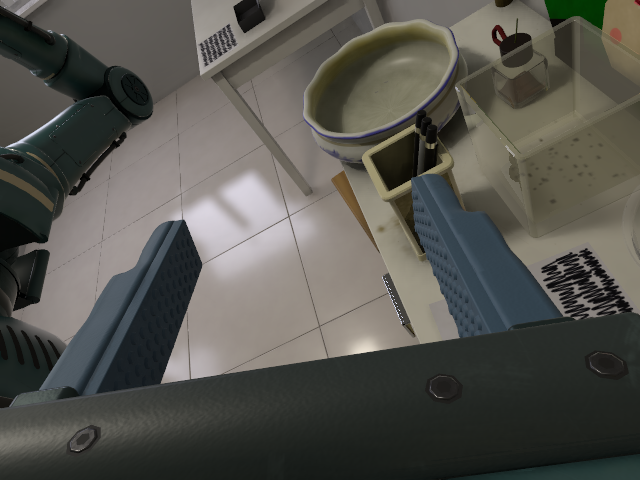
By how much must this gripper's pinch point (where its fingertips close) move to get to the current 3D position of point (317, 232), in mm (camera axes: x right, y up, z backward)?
(-4, 27, -1762)

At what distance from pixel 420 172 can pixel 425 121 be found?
0.173 ft

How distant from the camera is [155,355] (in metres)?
0.11

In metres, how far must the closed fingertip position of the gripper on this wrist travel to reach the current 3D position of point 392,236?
0.34

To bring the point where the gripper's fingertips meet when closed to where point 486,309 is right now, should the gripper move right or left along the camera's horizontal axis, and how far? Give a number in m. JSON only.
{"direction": "right", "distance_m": 0.039}

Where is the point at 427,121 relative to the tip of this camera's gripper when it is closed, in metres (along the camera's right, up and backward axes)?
(0.093, 0.089, -0.201)

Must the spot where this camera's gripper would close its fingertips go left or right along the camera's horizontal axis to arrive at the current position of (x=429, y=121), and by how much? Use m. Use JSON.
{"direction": "right", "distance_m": 0.094}

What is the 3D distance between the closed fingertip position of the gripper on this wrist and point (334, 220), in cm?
175.7

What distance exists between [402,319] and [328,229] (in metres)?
1.39

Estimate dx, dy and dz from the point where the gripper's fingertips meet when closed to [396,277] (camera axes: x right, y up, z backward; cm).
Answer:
(8.5, -4.4, -29.9)

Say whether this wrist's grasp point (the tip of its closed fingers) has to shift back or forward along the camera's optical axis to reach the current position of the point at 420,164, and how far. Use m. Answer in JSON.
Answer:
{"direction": "forward", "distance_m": 0.234}

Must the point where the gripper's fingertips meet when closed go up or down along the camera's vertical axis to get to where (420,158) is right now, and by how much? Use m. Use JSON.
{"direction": "up", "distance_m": 0.065}

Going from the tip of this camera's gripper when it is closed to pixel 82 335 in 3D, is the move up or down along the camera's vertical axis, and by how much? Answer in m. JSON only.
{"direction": "down", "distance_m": 0.028}

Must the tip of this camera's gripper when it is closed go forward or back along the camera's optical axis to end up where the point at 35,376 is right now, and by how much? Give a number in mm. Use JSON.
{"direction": "forward", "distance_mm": 166}

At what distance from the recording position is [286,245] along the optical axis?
1959 millimetres

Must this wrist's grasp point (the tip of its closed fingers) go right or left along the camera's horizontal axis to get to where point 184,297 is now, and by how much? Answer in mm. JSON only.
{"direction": "left", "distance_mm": 36}

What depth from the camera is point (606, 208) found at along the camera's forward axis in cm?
39.1

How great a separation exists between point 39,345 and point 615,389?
0.41 m

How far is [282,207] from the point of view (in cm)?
210.2

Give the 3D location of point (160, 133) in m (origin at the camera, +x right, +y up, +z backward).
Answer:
(-1.118, 0.746, -3.078)
